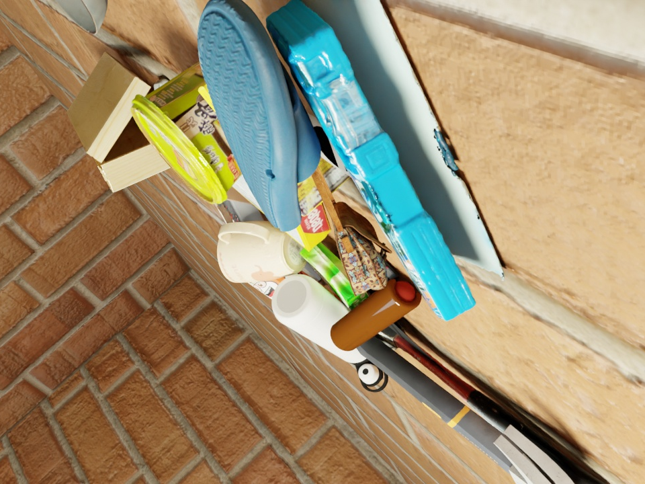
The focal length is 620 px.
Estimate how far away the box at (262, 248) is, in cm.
94.6
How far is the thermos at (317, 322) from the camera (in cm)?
84.4
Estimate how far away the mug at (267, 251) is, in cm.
81.6
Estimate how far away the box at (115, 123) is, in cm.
92.4
